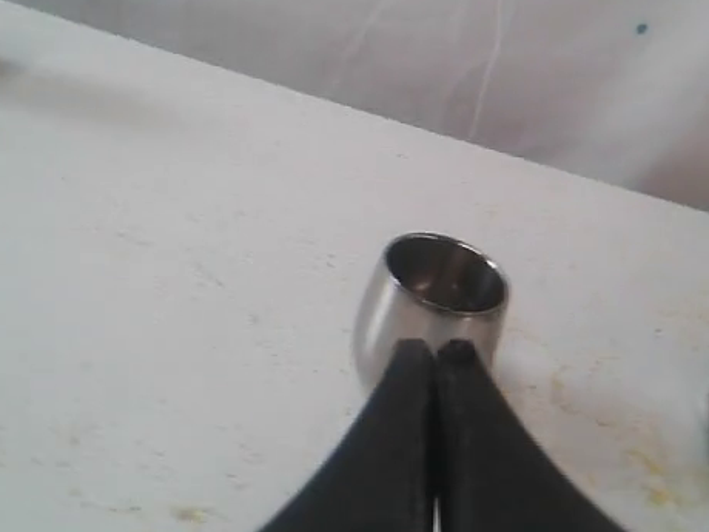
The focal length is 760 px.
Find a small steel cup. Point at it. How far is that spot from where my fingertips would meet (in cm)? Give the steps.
Where the fingertips would meet: pixel (433, 395), depth ≈ 12.0 cm
Small steel cup: pixel (430, 307), depth ≈ 34.5 cm
Forward = object depth - fingertip depth = 34.5 - 12.0 = 22.5 cm
Right of the fingertips ≈ 0.2 cm
Down from the fingertips ≈ 2.0 cm
Total distance = √(forward² + right² + down²) = √(22.5² + 0.2² + 2.0²) = 22.6 cm
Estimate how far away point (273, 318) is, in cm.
42.2
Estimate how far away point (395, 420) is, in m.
0.09
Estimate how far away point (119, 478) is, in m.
0.31
